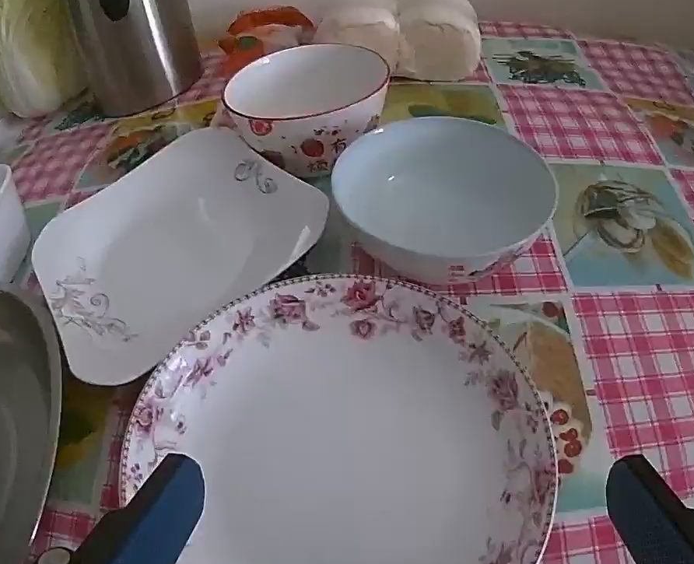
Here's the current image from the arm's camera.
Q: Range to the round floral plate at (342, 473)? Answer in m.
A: 0.192 m.
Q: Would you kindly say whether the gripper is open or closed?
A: It is open.
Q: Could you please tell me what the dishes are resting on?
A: The dishes are resting on a table covered with a patterned tablecloth.
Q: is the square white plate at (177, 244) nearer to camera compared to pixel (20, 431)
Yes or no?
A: No.
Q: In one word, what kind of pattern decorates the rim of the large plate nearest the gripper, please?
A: Floral
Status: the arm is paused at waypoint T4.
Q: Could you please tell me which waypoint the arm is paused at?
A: The arm is paused at waypoint T4.
